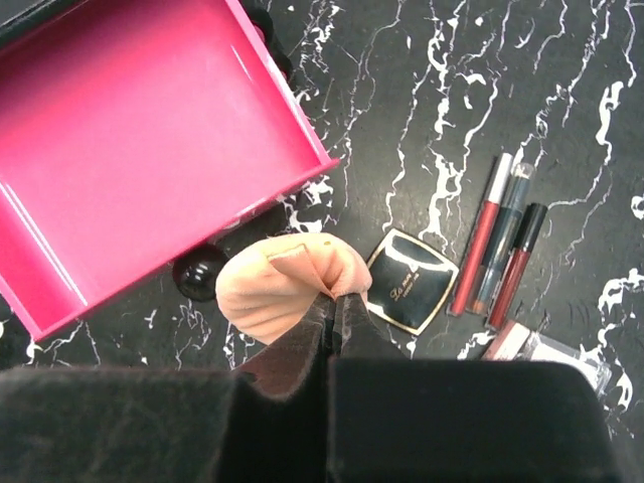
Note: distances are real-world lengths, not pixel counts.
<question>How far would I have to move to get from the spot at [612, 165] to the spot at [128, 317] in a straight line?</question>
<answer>412 mm</answer>
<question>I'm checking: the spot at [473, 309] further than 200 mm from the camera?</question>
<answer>yes</answer>
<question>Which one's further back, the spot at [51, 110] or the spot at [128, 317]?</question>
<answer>the spot at [128, 317]</answer>
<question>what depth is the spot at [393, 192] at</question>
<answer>349 mm</answer>
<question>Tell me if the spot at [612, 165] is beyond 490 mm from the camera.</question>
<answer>no</answer>
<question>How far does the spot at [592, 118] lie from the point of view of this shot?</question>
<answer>329 mm</answer>
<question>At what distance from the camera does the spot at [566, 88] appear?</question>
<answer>332 mm</answer>
